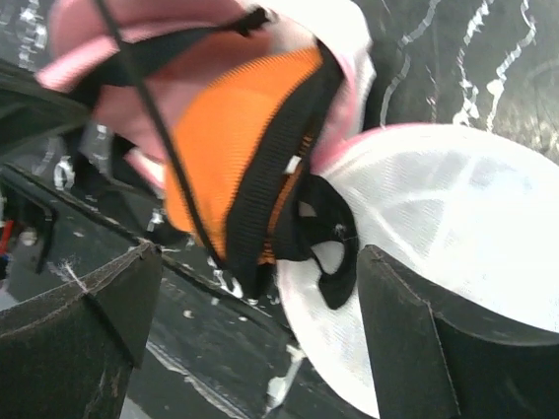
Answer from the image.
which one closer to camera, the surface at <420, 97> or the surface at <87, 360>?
The closer one is the surface at <87, 360>.
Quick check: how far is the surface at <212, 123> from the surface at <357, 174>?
It comes to 7.7 centimetres.
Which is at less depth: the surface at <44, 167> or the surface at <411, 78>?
It looks like the surface at <411, 78> is nearer.
